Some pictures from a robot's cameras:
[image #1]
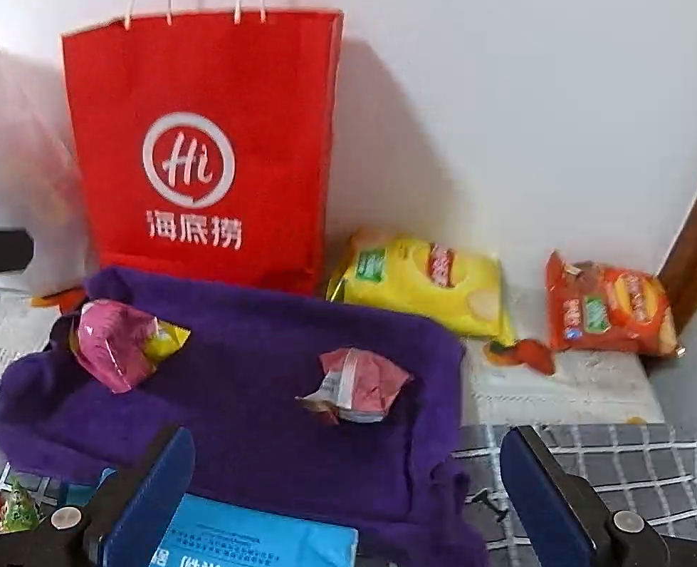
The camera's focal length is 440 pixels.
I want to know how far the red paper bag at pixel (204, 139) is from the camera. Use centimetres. 32.0 cm
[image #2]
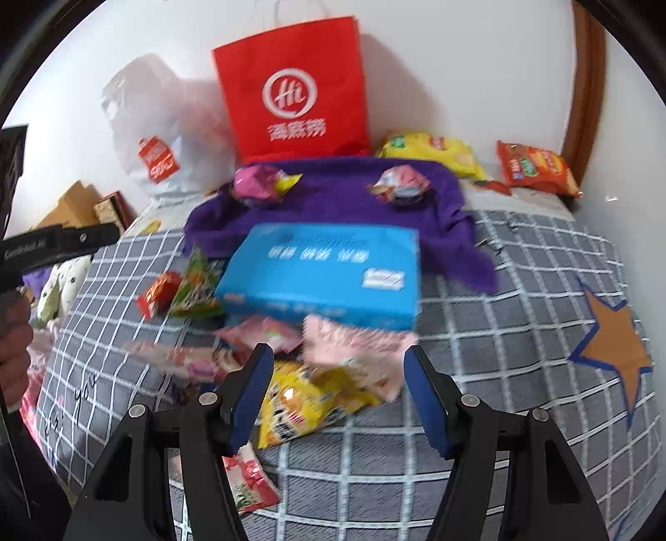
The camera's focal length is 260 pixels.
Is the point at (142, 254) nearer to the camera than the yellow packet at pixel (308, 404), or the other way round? The yellow packet at pixel (308, 404)
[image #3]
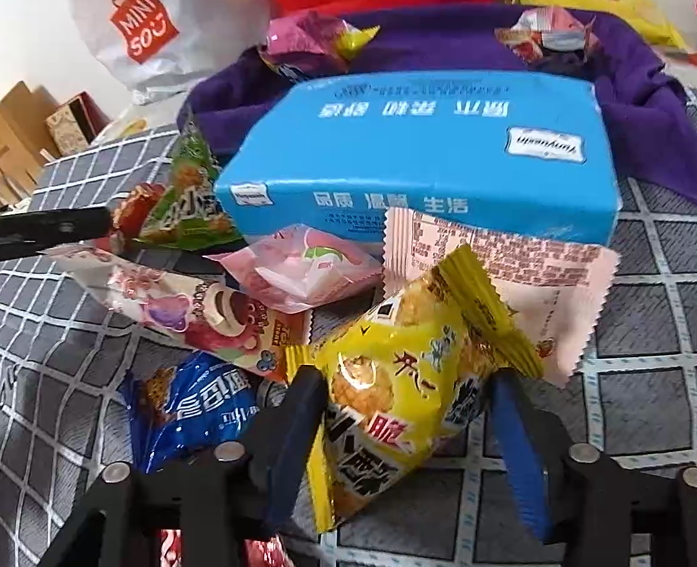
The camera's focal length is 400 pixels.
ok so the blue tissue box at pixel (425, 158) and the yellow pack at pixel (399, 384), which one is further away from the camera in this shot The blue tissue box
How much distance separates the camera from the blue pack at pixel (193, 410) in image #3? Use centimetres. 14.0 cm
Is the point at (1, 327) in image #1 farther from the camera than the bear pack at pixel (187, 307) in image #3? Yes
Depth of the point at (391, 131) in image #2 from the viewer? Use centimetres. 42.9 cm
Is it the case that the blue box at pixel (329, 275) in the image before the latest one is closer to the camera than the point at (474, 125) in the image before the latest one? Yes
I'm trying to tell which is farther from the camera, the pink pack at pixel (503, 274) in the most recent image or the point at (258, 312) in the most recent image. The point at (258, 312) in the most recent image
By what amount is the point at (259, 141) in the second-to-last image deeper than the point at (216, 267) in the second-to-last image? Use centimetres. 9.4 cm
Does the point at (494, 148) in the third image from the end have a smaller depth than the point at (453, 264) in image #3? No
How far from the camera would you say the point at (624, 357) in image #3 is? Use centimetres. 12.0 cm
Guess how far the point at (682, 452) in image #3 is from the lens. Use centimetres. 9.2 cm
